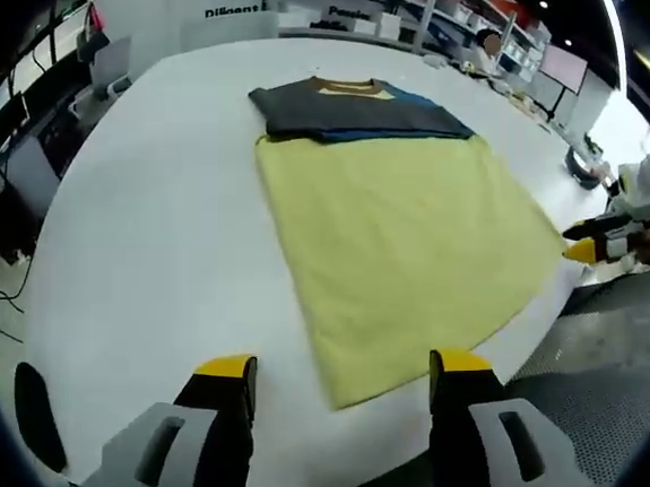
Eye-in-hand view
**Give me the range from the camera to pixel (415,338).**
13.8 centimeters

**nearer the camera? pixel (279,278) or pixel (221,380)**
pixel (221,380)

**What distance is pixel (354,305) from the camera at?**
14.7 centimeters

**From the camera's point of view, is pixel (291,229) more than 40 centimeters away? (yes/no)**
no

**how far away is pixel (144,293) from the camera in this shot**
13.1 centimeters

